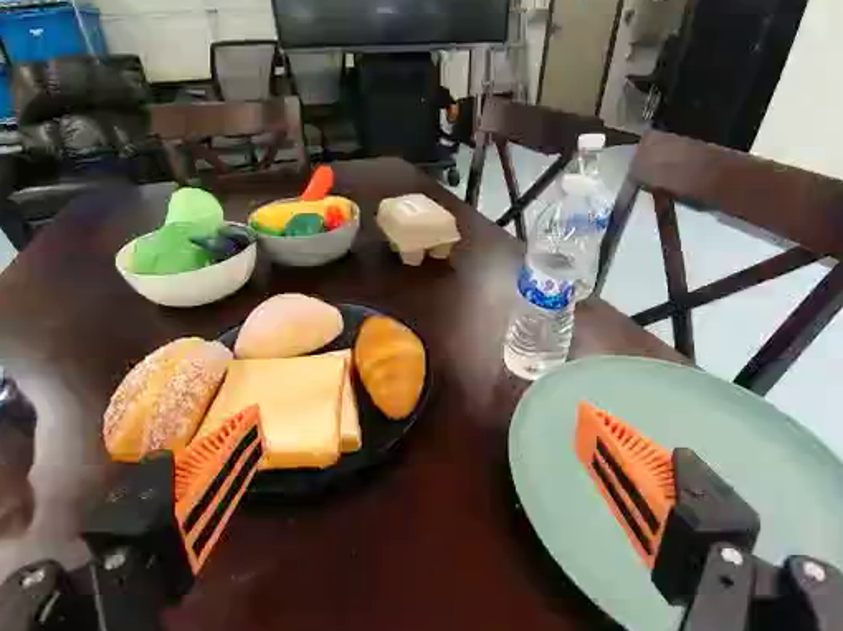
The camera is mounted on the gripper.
Suppose the camera faces due south. Is the croissant on the west or east side of the bun?
Answer: West.
If the camera had to face away from the bun, which way would it rotate, left or right?
Answer: Right.
